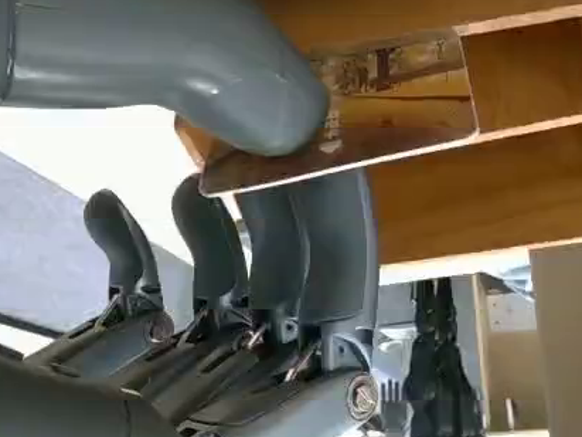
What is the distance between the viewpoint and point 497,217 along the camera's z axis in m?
0.165

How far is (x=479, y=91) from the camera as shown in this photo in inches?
6.01

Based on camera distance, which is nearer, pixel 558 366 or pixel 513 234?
pixel 513 234

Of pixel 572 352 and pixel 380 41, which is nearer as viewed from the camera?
pixel 380 41

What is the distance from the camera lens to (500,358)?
250.5 cm

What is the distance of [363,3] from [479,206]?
2.47 inches

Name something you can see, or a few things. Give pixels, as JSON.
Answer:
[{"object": "card", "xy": [387, 94]}]

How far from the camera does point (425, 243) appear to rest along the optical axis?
17.1 centimetres

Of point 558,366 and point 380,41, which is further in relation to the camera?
point 558,366

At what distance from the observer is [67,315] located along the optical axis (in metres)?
3.486

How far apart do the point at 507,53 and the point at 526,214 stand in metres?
0.042

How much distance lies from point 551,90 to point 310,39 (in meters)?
0.058

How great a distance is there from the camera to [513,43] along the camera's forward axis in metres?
0.156

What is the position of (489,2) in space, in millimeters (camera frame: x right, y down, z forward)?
(42, -46, 132)

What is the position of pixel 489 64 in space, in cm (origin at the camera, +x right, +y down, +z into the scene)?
(5.0, -3.9, 15.6)

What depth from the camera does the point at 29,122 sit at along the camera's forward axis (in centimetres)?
36.3

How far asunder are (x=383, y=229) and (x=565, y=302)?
6.40 inches

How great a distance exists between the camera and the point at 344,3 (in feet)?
0.485
